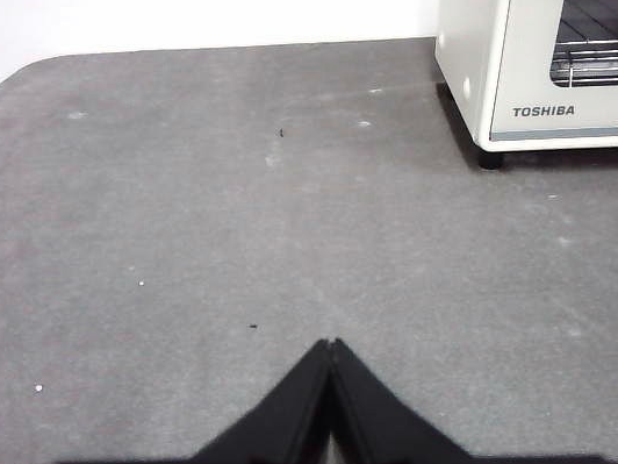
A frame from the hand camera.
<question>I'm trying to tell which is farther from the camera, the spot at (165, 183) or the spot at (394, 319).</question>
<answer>The spot at (165, 183).</answer>
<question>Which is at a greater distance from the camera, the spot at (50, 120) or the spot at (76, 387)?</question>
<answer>The spot at (50, 120).</answer>
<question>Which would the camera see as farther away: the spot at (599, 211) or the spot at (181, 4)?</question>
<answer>The spot at (181, 4).</answer>
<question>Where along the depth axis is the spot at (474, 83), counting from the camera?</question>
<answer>38.3 centimetres.</answer>
